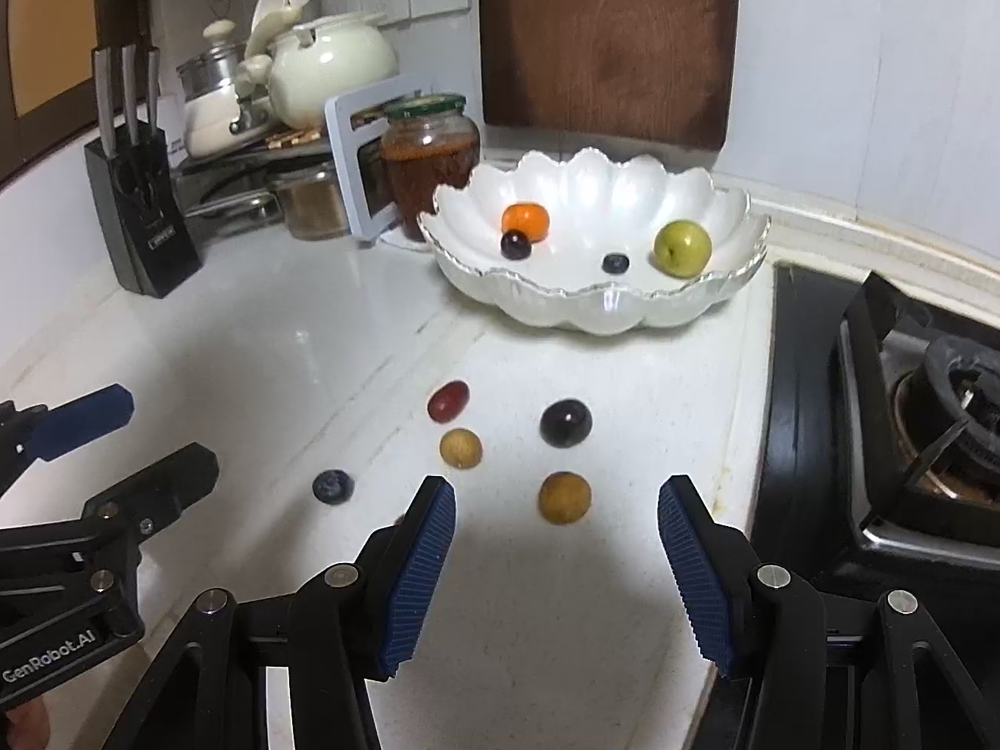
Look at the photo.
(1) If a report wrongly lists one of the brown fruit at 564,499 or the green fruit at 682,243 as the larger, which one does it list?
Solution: The brown fruit
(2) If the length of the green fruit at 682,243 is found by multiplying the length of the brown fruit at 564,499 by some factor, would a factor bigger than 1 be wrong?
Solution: No
